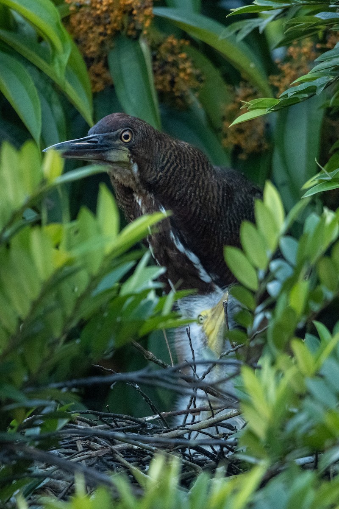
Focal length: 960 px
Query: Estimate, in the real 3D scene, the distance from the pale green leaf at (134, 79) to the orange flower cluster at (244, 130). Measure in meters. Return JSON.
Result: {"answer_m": 0.21}
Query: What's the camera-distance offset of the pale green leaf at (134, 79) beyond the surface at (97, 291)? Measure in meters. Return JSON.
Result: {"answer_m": 0.66}
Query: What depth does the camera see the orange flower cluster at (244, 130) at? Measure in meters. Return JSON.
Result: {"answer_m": 1.48}
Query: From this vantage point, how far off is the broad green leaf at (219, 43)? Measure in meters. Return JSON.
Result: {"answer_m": 1.35}
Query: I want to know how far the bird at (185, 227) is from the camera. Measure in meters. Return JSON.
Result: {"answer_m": 1.27}
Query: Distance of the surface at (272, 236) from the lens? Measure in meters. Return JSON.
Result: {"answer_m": 0.69}
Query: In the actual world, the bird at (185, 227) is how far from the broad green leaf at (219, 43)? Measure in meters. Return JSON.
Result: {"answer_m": 0.28}
